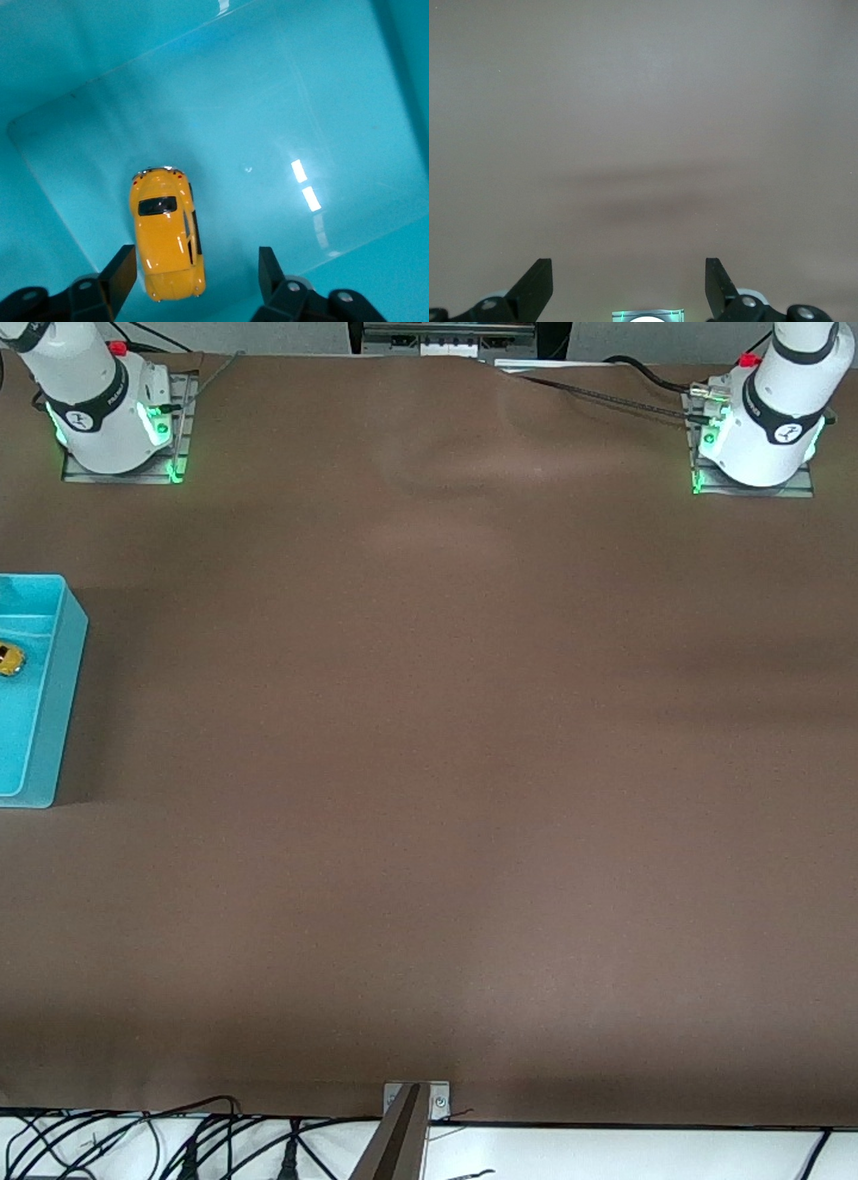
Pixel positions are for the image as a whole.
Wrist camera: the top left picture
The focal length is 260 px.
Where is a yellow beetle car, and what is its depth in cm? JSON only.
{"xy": [166, 235], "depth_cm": 17.4}
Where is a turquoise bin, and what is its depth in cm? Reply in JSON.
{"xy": [61, 40], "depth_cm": 13.0}
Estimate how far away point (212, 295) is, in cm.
22.4
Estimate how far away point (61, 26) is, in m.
0.120
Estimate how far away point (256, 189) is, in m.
0.211
